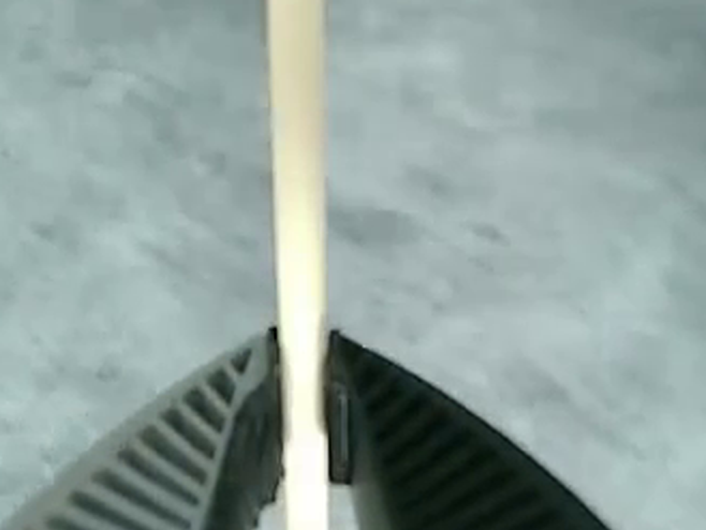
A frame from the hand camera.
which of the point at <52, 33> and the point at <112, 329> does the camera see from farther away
The point at <112, 329>
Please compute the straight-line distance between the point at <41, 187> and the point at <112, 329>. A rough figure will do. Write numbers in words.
One inch
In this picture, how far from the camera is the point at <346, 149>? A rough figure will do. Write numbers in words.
Six inches
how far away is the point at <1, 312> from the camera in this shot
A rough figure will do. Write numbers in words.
Seven inches
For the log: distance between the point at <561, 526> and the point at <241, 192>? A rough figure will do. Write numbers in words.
Three inches
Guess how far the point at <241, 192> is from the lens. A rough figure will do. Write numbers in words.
Six inches
